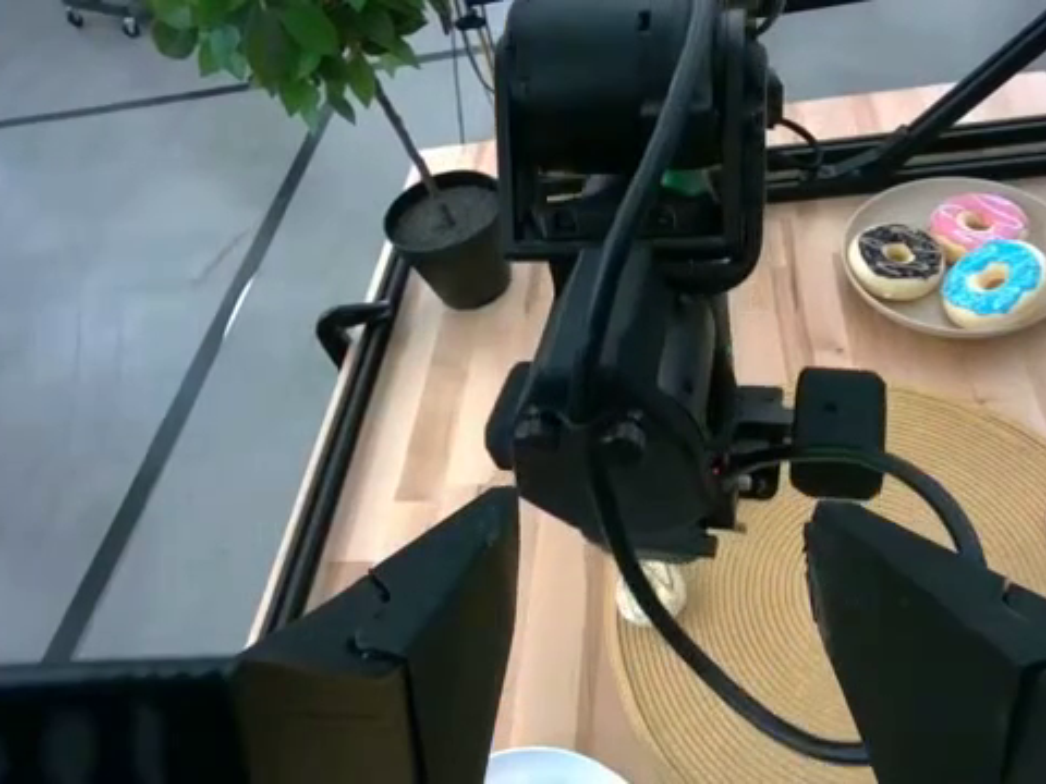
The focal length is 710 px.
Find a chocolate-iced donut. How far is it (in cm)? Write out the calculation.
Pixel: (896, 253)
Opposite edges: (850, 262), (942, 262)
Size in the image = 942 - 850 = 92 px
Actual size: about 7.8 cm
Distance from the camera = focal length * actual size / size in the image = 710 * 7.8 / 92 = 60.2 cm
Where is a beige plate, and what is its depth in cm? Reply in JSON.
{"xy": [907, 203], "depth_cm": 67.3}
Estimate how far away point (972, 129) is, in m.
0.73
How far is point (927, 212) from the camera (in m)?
0.67
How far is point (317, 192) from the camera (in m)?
2.52
